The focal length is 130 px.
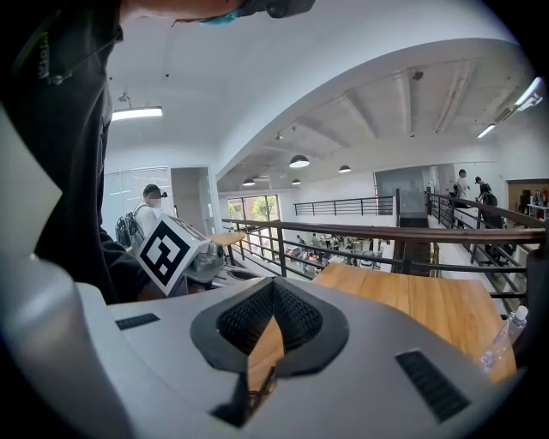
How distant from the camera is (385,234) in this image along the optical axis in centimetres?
68.3

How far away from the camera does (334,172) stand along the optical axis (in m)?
6.165

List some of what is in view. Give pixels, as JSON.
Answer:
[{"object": "water bottle", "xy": [510, 333]}]

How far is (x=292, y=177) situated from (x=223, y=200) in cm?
403.6

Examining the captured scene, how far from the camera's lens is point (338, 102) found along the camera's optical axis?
262.2cm

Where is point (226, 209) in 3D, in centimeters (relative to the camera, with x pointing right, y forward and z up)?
(-232.3, 581.8, 30.7)

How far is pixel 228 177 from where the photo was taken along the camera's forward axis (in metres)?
5.483

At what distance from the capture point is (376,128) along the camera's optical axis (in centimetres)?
358.2

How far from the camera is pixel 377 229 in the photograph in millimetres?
739

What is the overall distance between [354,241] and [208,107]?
9417mm

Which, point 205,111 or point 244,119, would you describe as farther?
point 205,111

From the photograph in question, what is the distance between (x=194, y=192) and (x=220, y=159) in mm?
1399

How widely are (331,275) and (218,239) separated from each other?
6.121ft

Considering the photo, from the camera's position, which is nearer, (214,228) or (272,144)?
(214,228)

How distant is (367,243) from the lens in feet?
22.717

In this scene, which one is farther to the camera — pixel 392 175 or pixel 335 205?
pixel 335 205

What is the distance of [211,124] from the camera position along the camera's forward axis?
8.922 feet

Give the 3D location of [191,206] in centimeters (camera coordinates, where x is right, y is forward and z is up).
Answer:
(-241.2, 334.1, 28.7)
